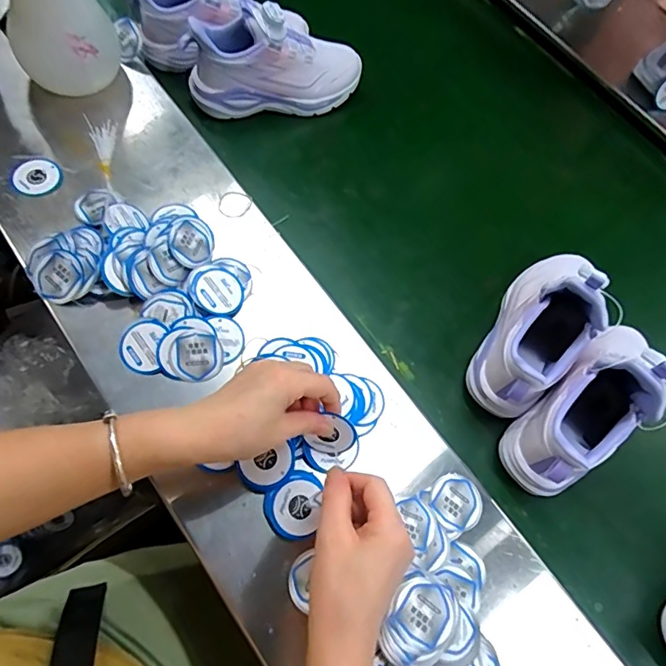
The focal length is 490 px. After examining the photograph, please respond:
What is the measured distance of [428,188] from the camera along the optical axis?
616 mm

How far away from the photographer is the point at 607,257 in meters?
0.637

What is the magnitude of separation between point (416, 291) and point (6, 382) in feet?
1.765

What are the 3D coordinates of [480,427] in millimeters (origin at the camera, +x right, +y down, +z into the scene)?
(155, 99, 511)

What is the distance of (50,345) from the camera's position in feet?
2.248

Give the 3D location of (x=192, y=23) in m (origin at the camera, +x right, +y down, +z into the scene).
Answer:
(-0.153, -0.338, 0.533)

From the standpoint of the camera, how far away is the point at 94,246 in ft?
1.572

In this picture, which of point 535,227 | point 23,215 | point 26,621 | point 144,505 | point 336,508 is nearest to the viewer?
point 336,508

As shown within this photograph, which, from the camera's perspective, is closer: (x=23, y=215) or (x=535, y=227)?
(x=23, y=215)

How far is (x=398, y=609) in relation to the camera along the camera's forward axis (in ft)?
1.237

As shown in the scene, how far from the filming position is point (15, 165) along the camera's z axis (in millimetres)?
503

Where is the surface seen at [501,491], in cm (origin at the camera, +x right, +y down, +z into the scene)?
(16.7, 15.7, 48.5)

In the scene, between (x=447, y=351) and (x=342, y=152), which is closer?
(x=447, y=351)

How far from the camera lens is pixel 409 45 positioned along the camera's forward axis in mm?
703

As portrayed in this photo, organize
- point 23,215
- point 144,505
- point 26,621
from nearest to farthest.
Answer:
point 26,621, point 23,215, point 144,505

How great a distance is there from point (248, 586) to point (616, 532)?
36.7 cm

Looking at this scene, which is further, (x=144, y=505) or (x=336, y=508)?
(x=144, y=505)

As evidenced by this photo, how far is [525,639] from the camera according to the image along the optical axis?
1.348 feet

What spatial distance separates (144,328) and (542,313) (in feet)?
1.253

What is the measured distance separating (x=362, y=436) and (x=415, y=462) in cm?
5.5

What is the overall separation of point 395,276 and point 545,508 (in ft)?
0.939

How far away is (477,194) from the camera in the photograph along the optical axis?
624 mm

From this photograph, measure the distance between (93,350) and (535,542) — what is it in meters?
0.451
